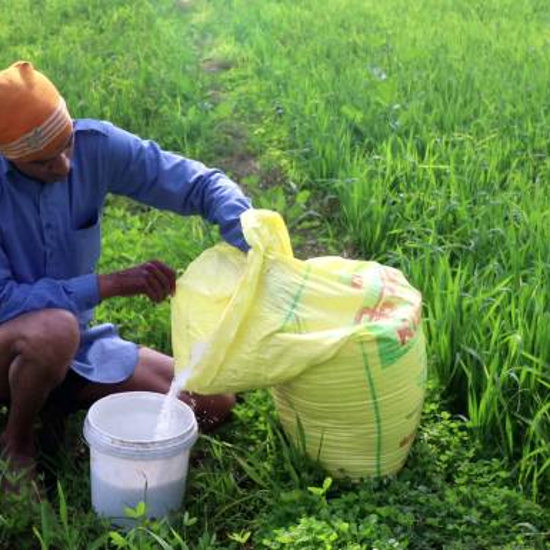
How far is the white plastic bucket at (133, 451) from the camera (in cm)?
232.0
